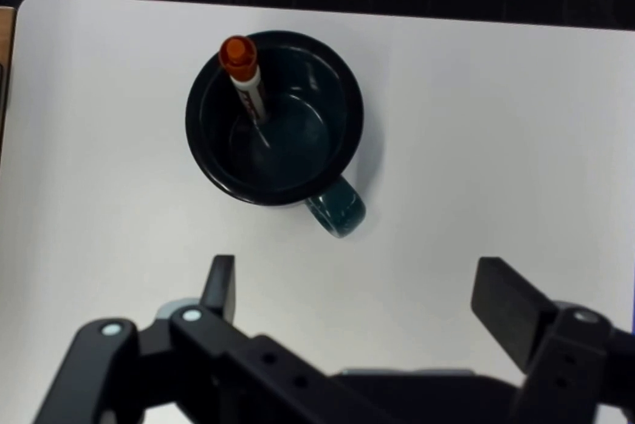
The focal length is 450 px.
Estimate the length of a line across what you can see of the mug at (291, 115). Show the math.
Real size ≈ 10.2 cm
Edges: (258, 204), (320, 42)
Size in pixels = √((320 - 258)² + (204 - 42)²) = 173 px
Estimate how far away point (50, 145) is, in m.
0.360
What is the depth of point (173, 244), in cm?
35.3
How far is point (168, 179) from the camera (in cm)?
35.5
